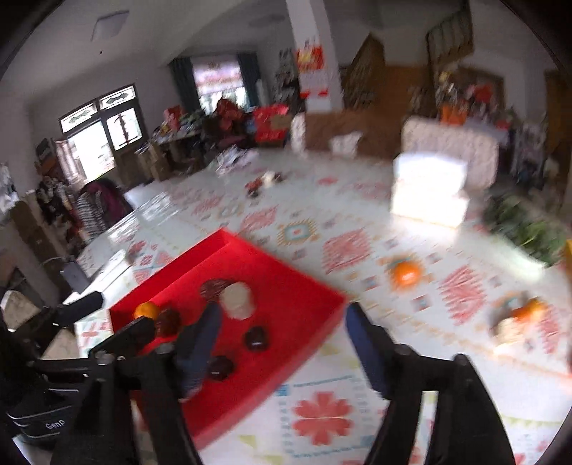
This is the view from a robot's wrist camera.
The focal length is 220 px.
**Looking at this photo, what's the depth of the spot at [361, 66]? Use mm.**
approx. 2584 millimetres

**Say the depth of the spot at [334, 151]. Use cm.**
approx. 83.6 centimetres

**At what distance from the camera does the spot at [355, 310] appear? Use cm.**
approx. 10.1 centimetres

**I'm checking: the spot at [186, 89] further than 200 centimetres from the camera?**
yes

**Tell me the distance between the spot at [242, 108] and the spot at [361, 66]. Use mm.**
approx. 2198 millimetres

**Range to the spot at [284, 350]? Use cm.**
approx. 19.9 centimetres

